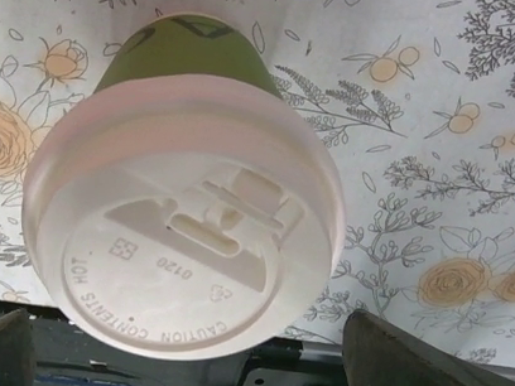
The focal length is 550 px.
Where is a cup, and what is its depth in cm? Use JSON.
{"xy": [183, 203], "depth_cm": 13.1}
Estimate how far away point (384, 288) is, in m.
0.317
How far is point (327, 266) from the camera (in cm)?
14.4
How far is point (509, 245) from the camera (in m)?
0.295
